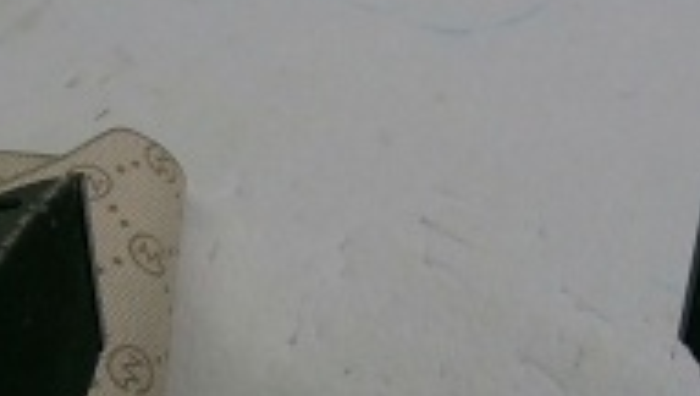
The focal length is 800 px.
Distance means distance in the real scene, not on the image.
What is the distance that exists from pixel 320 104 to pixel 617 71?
8.1 cm

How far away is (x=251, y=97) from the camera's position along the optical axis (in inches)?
8.03

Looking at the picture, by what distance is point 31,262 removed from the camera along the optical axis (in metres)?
0.086

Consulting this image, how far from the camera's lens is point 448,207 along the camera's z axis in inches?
7.19

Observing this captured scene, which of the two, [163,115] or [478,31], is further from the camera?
[478,31]

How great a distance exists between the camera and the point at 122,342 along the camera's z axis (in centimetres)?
12.8

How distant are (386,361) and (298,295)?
23mm

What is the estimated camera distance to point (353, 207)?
0.181m

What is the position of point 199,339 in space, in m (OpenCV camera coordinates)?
(-0.030, 0.028, 0.156)

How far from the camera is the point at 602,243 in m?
0.178

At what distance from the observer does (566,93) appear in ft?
0.695

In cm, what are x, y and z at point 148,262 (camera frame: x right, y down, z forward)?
(-3.6, 1.2, 14.1)

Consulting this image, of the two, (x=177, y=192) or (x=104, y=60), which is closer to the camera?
(x=177, y=192)

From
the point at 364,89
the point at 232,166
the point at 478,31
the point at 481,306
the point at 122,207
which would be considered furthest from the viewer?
the point at 478,31

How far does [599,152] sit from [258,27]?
9.7cm

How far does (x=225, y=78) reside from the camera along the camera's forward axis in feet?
0.681

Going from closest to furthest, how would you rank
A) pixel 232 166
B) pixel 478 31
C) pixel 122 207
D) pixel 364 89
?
pixel 122 207 < pixel 232 166 < pixel 364 89 < pixel 478 31

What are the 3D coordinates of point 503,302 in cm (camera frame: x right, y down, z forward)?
(3.2, 2.2, 16.6)

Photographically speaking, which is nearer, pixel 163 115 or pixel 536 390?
pixel 536 390

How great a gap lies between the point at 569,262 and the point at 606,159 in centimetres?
3.5

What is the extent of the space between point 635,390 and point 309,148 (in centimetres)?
9.0

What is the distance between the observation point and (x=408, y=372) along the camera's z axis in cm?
15.4

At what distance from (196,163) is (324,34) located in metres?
0.058
